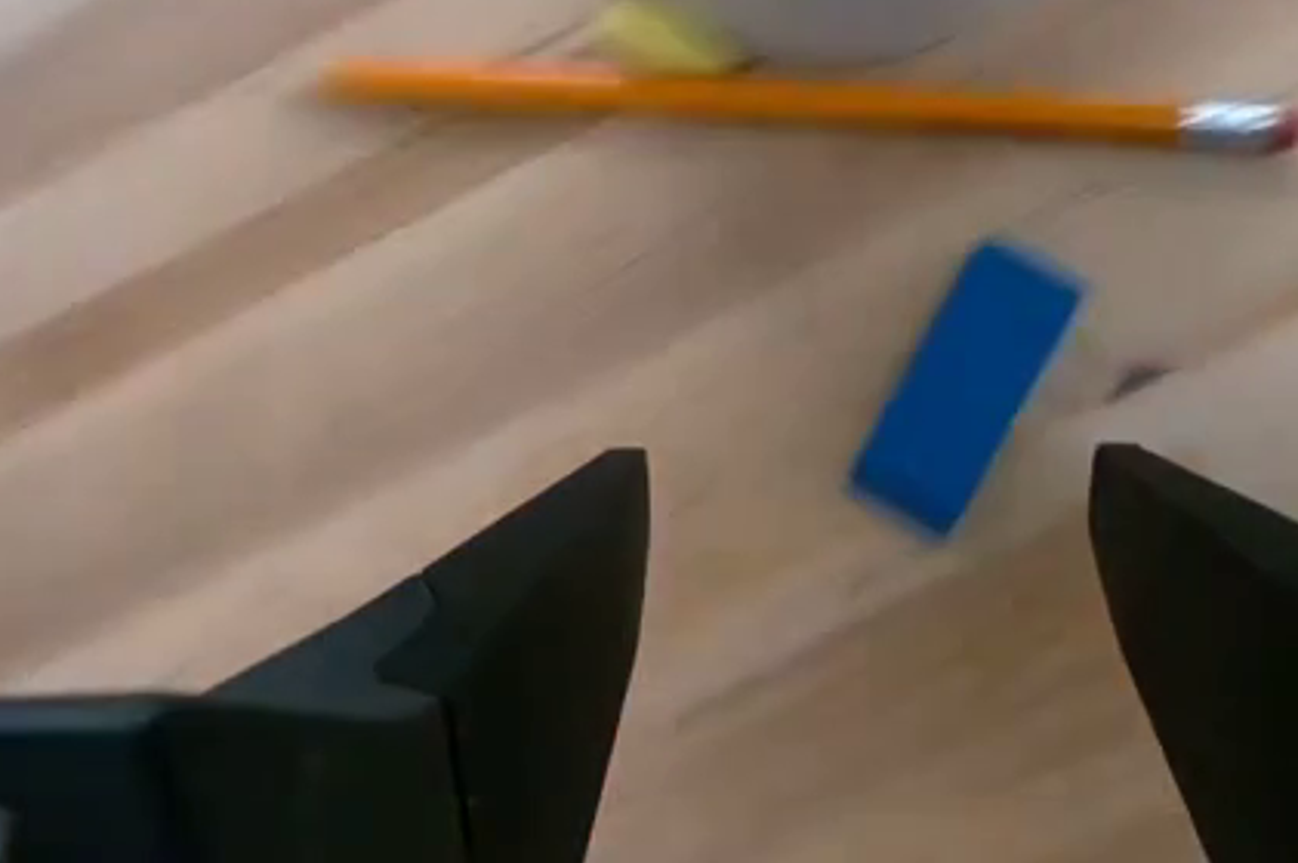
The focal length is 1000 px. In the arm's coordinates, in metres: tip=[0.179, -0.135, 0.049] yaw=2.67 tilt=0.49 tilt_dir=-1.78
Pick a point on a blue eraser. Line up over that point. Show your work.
Blue eraser: at (969, 386)
Where the gripper would land: (900, 464)
Gap right in the picture ~ 0.011 m
Gap up in the picture ~ 0.014 m
Picture right, in the arm's axes = (cos(yaw), sin(yaw)) = (cos(2.67), sin(2.67)) = (-0.891, 0.454)
Picture up, in the arm's axes = (-sin(yaw), cos(yaw)) = (-0.454, -0.891)
Move = gap right * picture right + gap up * picture up = 0.011 * (-0.891, 0.454) + 0.014 * (-0.454, -0.891) = (-0.016, -0.007) m
Goal = tip + move = (0.179, -0.135) + (-0.016, -0.007) = (0.163, -0.142) m
Length of the move = sqrt((-0.016)**2 + (-0.007)**2) = 0.017 m
Lined up before the move (within 0.02 m)? 0.017 < 0.02, so yes
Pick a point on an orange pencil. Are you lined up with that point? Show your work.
Orange pencil: at (800, 100)
Where the gripper would land: (900, 464)
Gap right in the picture ~ -0.017 m
Gap up in the picture ~ 0.063 m
Picture right, in the arm's axes = (cos(yaw), sin(yaw)) = (cos(2.67), sin(2.67)) = (-0.891, 0.454)
Picture up, in the arm's axes = (-sin(yaw), cos(yaw)) = (-0.454, -0.891)
Move = gap right * picture right + gap up * picture up = -0.017 * (-0.891, 0.454) + 0.063 * (-0.454, -0.891) = (-0.013, -0.064) m
Goal = tip + move = (0.179, -0.135) + (-0.013, -0.064) = (0.166, -0.199) m
Length of the move = sqrt((-0.013)**2 + (-0.064)**2) = 0.065 m
Lined up (within 0.02 m)? 0.065 >= 0.02, so no
